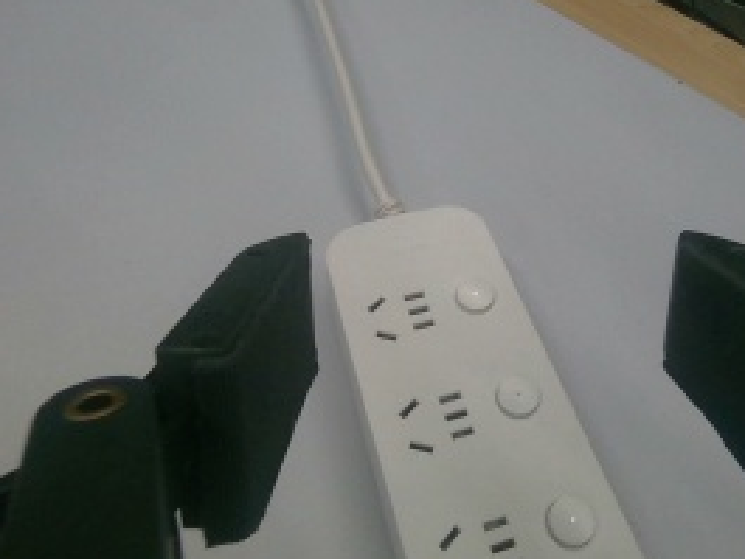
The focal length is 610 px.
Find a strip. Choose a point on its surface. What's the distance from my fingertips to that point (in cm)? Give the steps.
Where the fingertips would meet: at (474, 271), depth ≈ 11.2 cm
Strip: at (465, 391), depth ≈ 20.8 cm
Ahead = object depth - fingertip depth = 20.8 - 11.2 = 9.6 cm
Right of the fingertips ≈ 0.4 cm
Down from the fingertips ≈ 4.7 cm
Total distance = sqrt(ahead^2 + right^2 + down^2) = sqrt(9.6^2 + 0.4^2 + 4.7^2) = 10.7 cm
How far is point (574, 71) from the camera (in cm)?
36.9
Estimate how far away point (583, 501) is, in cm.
18.6
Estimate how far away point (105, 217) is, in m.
0.283
